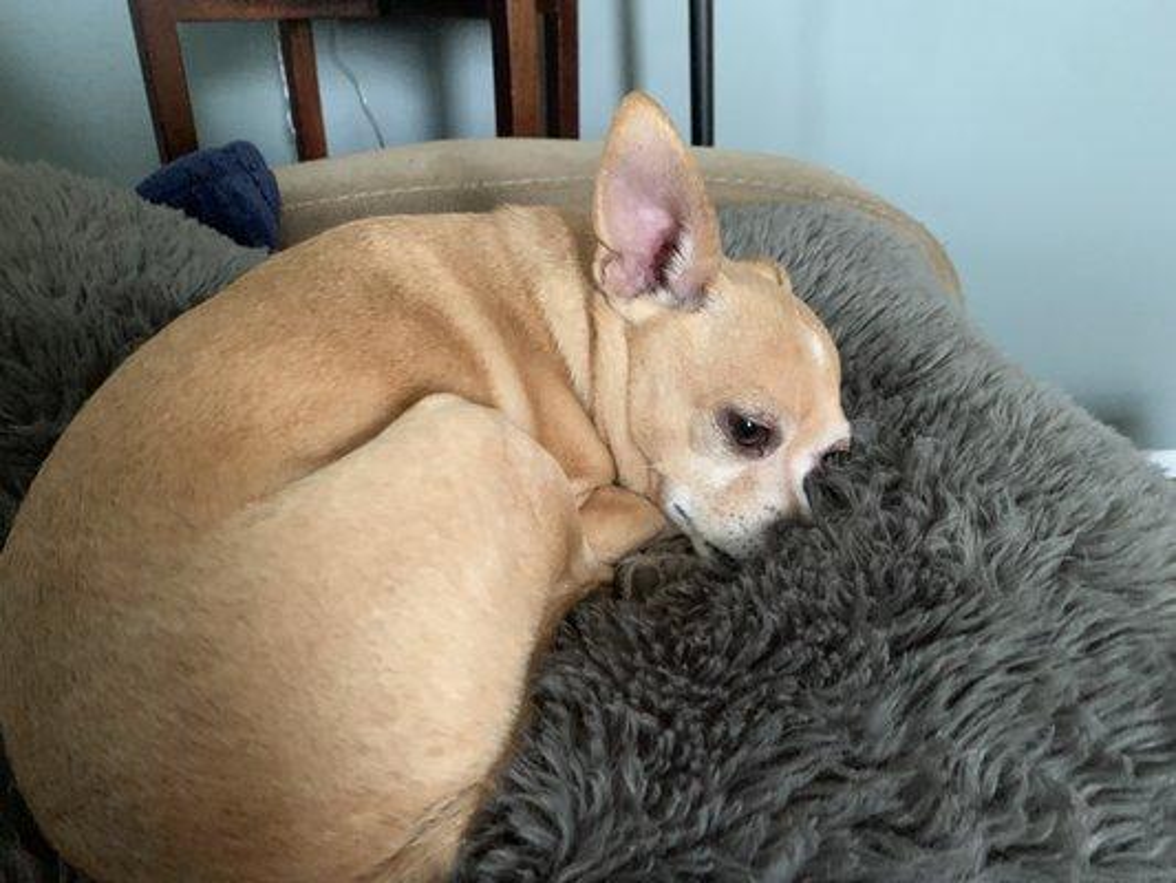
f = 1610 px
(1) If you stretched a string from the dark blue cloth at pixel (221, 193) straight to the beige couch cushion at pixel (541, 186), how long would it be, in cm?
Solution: 20.6
